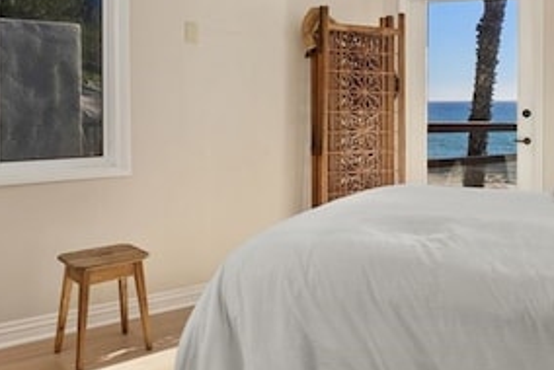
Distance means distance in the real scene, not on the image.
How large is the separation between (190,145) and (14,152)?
0.96 meters

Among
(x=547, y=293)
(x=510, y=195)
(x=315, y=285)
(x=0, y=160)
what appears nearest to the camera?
(x=547, y=293)

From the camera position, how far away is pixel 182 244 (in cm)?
427

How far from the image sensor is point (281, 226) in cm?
241

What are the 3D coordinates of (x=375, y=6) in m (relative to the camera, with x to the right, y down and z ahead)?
(0.73, -1.32, 5.24)

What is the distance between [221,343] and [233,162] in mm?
2310

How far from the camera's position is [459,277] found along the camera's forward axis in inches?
76.0

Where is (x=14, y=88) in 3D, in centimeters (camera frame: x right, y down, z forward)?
(-126, -48, 365)

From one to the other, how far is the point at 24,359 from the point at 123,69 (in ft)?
4.83

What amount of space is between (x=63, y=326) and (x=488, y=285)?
87.8 inches

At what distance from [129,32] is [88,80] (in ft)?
1.09

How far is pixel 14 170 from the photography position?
3.64 metres

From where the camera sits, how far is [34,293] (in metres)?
3.70

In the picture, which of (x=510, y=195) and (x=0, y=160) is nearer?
(x=510, y=195)

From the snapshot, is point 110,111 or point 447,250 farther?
point 110,111

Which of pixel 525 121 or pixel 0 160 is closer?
pixel 0 160

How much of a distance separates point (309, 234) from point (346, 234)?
12 cm

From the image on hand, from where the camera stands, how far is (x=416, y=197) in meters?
2.96

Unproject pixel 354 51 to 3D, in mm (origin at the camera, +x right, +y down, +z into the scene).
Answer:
(525, -908, 4854)

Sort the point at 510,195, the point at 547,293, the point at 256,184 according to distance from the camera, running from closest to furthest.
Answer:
1. the point at 547,293
2. the point at 510,195
3. the point at 256,184

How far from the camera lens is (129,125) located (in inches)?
155

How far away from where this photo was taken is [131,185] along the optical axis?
400 centimetres

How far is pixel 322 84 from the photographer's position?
15.4 feet
